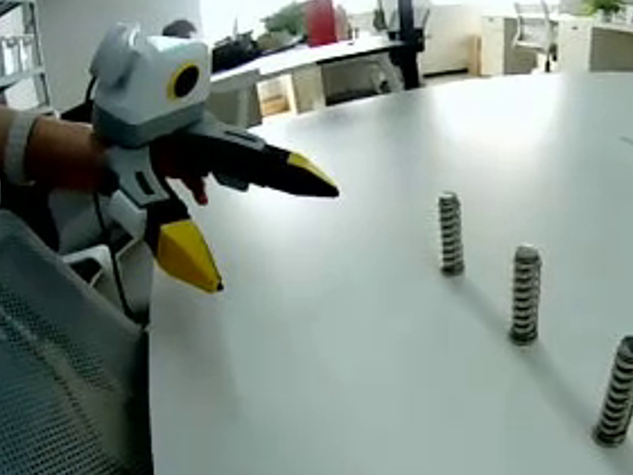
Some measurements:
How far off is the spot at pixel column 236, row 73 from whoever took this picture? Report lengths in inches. 94.9 in.
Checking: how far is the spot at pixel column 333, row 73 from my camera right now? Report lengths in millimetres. 3122 mm.
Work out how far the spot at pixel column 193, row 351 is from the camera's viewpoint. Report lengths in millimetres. 311 mm.
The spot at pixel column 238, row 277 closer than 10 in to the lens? No.
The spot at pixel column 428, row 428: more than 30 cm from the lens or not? No.
